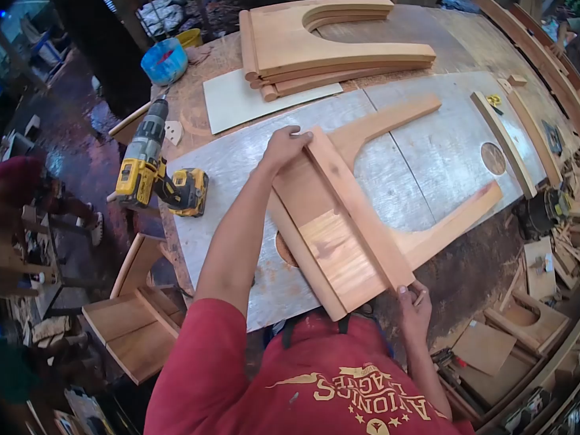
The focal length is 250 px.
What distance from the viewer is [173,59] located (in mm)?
621

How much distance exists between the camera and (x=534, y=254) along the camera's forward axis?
1179 millimetres

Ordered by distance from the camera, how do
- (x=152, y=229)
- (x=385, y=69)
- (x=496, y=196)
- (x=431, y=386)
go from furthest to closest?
(x=152, y=229) → (x=385, y=69) → (x=496, y=196) → (x=431, y=386)

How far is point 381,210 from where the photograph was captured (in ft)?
1.779

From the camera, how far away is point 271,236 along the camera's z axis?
0.545m

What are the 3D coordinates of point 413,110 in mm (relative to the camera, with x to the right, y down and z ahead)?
(334, -301, 568)

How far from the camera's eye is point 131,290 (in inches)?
37.95

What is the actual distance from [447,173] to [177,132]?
2.517 feet

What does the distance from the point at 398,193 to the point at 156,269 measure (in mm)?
1582

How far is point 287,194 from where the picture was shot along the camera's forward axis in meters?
0.538

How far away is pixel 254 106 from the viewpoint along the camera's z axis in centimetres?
62.4

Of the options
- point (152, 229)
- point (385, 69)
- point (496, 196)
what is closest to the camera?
point (496, 196)

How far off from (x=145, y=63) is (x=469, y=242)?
6.450 feet

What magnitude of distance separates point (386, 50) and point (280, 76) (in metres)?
0.305

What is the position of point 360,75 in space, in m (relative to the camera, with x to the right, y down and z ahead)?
(0.194, -0.415, 0.606)

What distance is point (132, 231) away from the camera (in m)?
1.705

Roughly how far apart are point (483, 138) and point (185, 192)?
85.8cm

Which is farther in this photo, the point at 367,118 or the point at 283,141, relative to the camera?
the point at 367,118

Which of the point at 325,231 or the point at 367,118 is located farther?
the point at 367,118

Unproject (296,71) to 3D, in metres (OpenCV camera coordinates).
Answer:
(0.007, -0.382, 0.559)

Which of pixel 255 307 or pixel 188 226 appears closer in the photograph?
pixel 255 307

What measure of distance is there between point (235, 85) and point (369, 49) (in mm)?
396

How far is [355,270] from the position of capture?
0.484m
